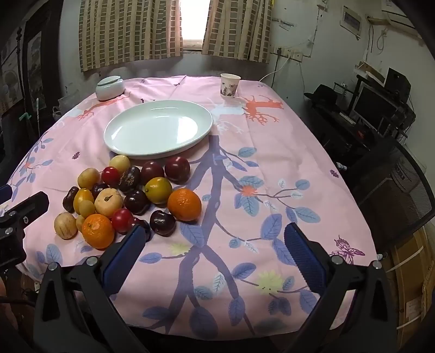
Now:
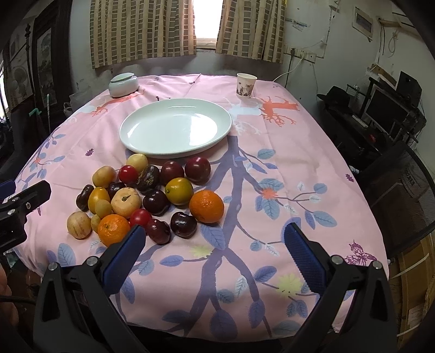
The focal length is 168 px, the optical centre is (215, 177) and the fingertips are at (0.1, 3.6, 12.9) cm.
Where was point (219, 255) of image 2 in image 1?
[197, 252]
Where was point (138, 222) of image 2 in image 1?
[119, 221]
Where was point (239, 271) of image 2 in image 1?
[216, 268]
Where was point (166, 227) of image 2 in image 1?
[146, 226]
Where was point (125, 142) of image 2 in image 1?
[109, 144]
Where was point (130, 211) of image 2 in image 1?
[112, 211]
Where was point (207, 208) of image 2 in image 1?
[183, 206]
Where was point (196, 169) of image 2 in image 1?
[175, 169]
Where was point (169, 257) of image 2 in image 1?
[148, 254]
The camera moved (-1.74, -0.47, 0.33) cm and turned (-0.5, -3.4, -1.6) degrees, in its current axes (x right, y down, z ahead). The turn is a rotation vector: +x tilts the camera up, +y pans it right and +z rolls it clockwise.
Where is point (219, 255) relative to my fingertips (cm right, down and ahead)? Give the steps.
Same point in image 1: (197, 252)
Lens distortion: too large to triangulate
Estimated depth ≈ 18.0 cm
Right of the camera ≈ 0.5 cm
Down from the camera ≈ 9.1 cm
Offset = (right, down, depth) - fingertips = (0.5, 9.1, 18.0) - (0.1, 3.6, 12.9) = (0.4, 5.5, 5.1) cm
Between the fingers? no
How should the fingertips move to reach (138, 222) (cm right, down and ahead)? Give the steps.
Same point in image 1: (119, 221)
Lens distortion: too large to triangulate
Estimated depth ≈ 18.8 cm
Right of the camera ≈ -9.6 cm
Down from the camera ≈ 5.6 cm
Offset = (right, down, depth) - fingertips = (-9.6, 5.6, 18.8) - (0.1, 3.6, 12.9) = (-9.7, 2.0, 5.9) cm
Between the fingers? no
